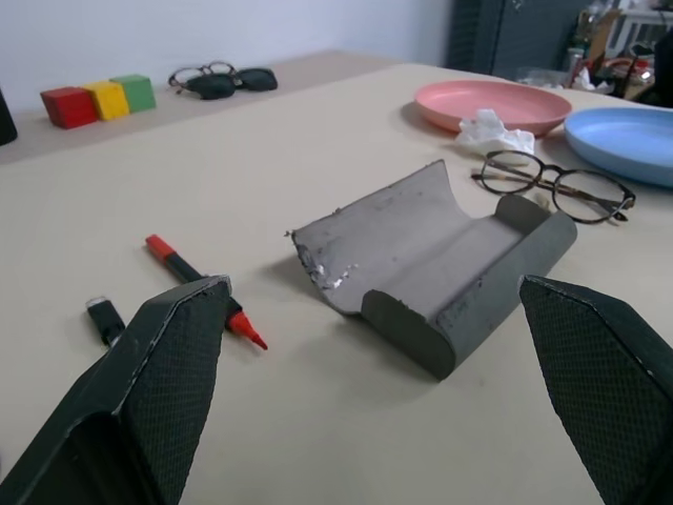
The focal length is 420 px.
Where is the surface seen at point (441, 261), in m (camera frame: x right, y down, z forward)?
(0.068, 0.003, 0.264)

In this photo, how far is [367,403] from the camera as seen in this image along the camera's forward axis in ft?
0.592

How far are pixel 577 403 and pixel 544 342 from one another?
0.051 feet

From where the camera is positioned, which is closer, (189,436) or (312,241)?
(189,436)

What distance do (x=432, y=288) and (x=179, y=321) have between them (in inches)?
7.29

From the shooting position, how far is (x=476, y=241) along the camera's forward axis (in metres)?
0.283

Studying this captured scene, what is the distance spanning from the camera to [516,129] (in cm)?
42.8

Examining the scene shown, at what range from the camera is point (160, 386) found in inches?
2.59

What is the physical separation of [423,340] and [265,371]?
75 millimetres

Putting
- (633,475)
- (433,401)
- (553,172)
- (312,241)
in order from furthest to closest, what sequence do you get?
1. (553,172)
2. (312,241)
3. (433,401)
4. (633,475)

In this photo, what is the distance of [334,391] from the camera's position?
7.30 inches

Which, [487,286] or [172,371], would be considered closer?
[172,371]

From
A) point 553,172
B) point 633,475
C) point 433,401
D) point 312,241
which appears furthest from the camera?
point 553,172

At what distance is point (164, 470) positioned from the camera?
6.6cm

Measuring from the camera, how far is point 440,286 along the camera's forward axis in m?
0.240

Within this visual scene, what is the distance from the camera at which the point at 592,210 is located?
0.332 metres

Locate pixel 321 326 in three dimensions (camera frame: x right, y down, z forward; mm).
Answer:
(-7, 37, 220)

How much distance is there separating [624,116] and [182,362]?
1.943 ft

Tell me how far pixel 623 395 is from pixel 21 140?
0.594 meters

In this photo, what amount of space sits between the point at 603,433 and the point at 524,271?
0.550 ft

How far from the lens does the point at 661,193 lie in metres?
0.361

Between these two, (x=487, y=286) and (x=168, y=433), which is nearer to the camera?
(x=168, y=433)

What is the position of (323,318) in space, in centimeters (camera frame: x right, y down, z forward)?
(-0.6, 3.4, 22.5)
